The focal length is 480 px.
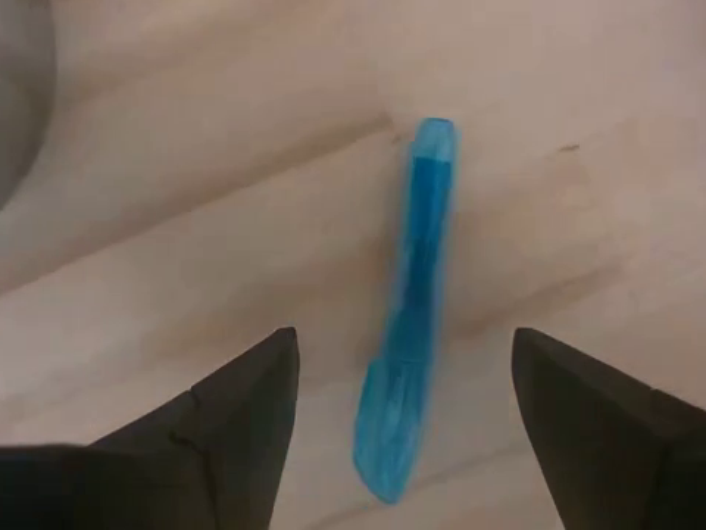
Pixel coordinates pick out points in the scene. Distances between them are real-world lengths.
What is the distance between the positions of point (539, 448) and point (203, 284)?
3.25 inches

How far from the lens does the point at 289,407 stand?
0.09m

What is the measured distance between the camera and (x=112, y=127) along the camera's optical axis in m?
0.11

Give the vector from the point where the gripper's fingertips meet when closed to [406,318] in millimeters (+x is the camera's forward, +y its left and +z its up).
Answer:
(5, 0, 6)

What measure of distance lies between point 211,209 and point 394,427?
0.07m

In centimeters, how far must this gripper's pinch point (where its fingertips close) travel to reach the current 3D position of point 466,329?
1.9

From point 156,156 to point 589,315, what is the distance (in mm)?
111

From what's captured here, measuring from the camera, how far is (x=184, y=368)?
120 millimetres

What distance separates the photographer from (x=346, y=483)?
0.415ft

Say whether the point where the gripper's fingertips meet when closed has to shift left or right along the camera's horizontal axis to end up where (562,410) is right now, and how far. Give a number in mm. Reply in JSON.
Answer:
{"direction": "right", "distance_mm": 25}

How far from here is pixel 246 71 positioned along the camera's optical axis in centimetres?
10.6

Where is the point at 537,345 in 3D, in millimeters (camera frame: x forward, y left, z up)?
(95, -37, -16)

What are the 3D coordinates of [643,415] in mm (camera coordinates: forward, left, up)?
(65, -41, -21)

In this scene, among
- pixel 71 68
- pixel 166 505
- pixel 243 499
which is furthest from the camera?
pixel 71 68

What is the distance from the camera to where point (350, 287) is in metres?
0.12

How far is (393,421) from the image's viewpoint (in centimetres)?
11.7

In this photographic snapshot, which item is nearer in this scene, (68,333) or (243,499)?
(243,499)

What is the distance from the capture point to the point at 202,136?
0.11m

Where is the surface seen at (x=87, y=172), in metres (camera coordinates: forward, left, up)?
(0.110, 0.061, 0.021)

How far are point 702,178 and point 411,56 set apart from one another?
2.97 inches

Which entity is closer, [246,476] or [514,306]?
[246,476]

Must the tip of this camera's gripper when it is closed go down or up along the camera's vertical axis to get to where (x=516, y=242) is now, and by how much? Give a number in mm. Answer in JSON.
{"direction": "up", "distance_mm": 25}

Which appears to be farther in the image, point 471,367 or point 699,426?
point 471,367

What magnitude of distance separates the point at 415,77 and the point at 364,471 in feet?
0.32

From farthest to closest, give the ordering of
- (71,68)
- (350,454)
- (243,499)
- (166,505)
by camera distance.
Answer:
(350,454)
(71,68)
(243,499)
(166,505)

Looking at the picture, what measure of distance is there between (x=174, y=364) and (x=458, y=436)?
2.96 inches

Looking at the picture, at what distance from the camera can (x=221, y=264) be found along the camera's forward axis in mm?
115
